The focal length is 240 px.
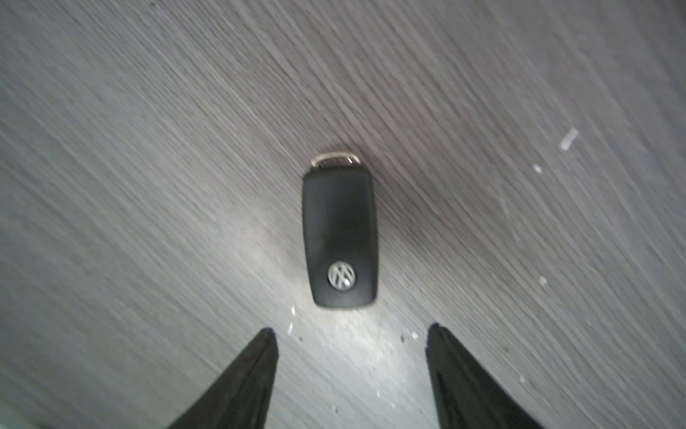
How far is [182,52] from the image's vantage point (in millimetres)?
106

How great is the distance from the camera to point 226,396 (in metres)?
0.063

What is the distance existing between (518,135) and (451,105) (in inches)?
1.34

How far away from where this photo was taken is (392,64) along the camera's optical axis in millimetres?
106

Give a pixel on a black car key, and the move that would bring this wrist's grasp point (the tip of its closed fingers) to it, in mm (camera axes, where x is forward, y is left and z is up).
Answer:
[339, 238], offset (10, 4, 38)

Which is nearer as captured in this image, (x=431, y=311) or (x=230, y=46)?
(x=230, y=46)

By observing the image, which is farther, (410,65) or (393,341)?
(393,341)

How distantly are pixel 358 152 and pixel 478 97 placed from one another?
0.192 ft

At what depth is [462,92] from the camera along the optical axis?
107 millimetres

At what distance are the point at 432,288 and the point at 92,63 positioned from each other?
0.189 m

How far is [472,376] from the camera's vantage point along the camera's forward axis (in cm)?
6.8

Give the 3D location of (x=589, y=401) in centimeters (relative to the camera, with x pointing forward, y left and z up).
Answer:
(13.8, -14.0, -10.5)

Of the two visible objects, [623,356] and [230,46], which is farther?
[623,356]

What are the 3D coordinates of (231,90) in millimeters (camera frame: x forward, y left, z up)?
(109, 53, 49)

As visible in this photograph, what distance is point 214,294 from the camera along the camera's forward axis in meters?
0.128

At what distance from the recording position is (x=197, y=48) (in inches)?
4.15

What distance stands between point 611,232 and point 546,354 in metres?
0.069

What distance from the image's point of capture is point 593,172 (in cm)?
11.3
